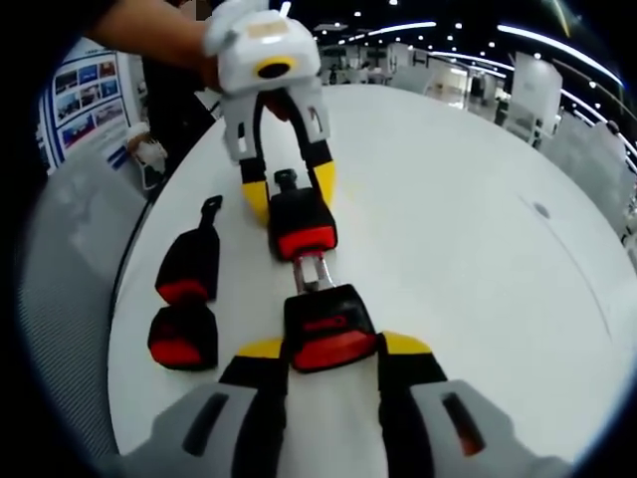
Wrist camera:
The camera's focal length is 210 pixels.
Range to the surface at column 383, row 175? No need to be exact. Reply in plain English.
The surface at column 383, row 175 has a depth from the camera of 26 cm.
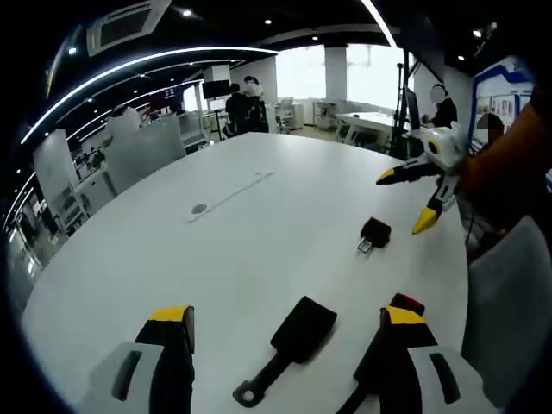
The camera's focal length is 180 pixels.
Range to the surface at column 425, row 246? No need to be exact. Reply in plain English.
The surface at column 425, row 246 has a depth from the camera of 29 cm.
